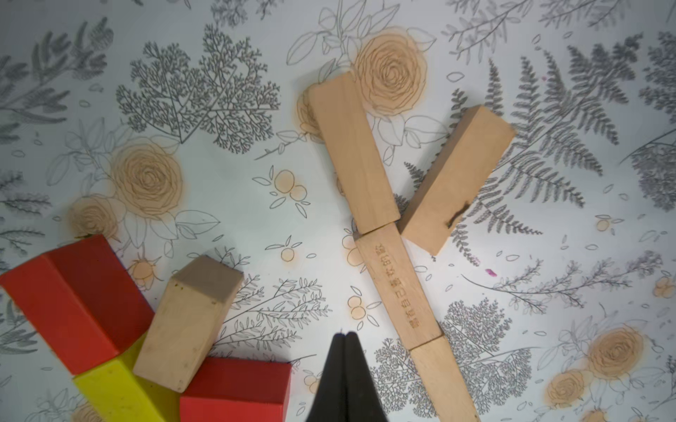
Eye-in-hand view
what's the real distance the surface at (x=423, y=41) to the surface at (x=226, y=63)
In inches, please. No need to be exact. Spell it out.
four inches

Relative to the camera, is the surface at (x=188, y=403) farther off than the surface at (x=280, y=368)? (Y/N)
N

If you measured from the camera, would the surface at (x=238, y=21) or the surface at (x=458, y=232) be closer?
the surface at (x=238, y=21)

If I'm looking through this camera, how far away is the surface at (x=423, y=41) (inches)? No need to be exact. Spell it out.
five inches

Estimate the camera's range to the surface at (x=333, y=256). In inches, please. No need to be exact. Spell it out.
six inches

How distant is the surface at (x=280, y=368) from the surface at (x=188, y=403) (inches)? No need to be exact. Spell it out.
two inches

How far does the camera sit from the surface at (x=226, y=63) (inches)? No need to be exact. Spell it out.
five inches

